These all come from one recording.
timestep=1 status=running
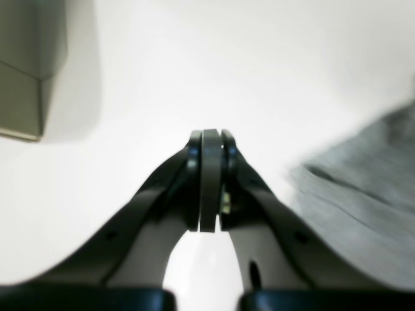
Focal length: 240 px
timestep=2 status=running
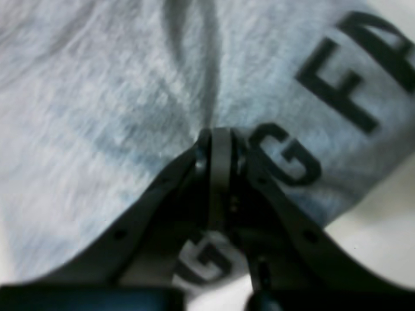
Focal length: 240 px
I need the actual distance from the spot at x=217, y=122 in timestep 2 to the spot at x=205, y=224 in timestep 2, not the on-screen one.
The estimated distance from the spot at x=205, y=224 in timestep 2 to the spot at x=217, y=122 in timestep 2 is 6.8 cm.

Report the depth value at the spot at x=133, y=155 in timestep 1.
The estimated depth of the spot at x=133, y=155 in timestep 1 from the camera is 29.1 cm.

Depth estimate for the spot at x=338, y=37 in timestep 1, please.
Relative to the camera, the spot at x=338, y=37 in timestep 1 sits at a depth of 22.5 cm.

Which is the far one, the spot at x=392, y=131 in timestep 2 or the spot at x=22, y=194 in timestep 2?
Of the pair the spot at x=392, y=131 in timestep 2 and the spot at x=22, y=194 in timestep 2, the one farther out is the spot at x=22, y=194 in timestep 2.

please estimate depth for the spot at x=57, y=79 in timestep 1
Seen from the camera, the spot at x=57, y=79 in timestep 1 lies at a depth of 37.9 cm.

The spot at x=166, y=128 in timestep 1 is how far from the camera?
The range from the camera to the spot at x=166, y=128 in timestep 1 is 27.9 cm.

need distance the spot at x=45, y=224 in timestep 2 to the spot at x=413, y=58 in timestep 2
The estimated distance from the spot at x=413, y=58 in timestep 2 to the spot at x=45, y=224 in timestep 2 is 25.6 cm.

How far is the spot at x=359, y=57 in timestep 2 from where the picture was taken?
The spot at x=359, y=57 in timestep 2 is at a depth of 11.6 cm.

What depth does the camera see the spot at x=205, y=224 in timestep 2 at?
In camera coordinates, the spot at x=205, y=224 in timestep 2 has a depth of 10.2 cm.

